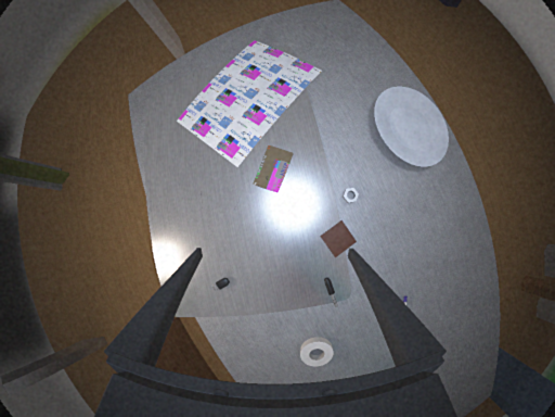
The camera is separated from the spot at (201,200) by 0.416 m.
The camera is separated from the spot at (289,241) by 0.391 m.
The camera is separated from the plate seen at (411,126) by 0.372 m.
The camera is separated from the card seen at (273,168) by 0.402 m.
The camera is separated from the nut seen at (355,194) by 0.373 m.
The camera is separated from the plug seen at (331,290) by 0.364 m.
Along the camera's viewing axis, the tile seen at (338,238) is 0.378 m out.
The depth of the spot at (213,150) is 0.420 m.
